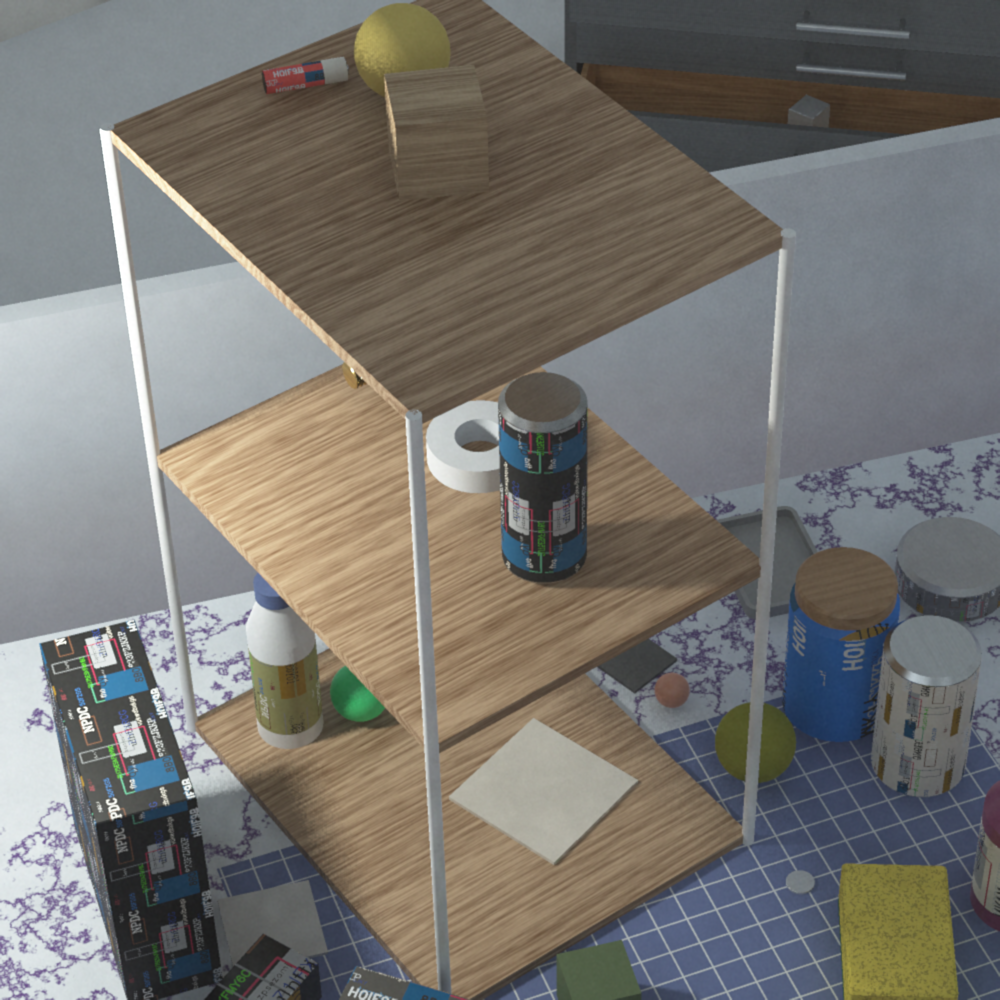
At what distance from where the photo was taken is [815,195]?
7.079 feet

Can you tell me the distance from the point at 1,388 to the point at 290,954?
1.720ft

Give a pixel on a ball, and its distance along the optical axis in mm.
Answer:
(399, 43), 1592 mm

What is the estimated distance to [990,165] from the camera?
7.177ft

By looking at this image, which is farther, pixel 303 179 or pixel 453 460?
pixel 453 460

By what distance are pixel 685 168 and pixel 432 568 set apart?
12.12 inches

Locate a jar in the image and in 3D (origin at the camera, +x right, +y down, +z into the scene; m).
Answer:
(838, 642), at (0.232, 0.098, 1.884)

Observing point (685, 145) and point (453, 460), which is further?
point (685, 145)

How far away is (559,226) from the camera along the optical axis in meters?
1.543

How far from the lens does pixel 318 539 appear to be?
1.736 metres

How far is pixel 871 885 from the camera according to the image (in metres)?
1.817

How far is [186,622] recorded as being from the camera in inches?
81.11

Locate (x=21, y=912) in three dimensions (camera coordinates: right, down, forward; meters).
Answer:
(-0.324, 0.279, 1.864)

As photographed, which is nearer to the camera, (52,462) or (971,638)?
(971,638)

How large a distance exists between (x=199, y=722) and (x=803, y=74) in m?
1.924

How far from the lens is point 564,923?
72.34 inches

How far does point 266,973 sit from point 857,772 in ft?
1.474

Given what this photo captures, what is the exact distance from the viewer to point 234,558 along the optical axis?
2245 mm

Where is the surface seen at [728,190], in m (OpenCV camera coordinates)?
(0.130, -0.176, 1.564)
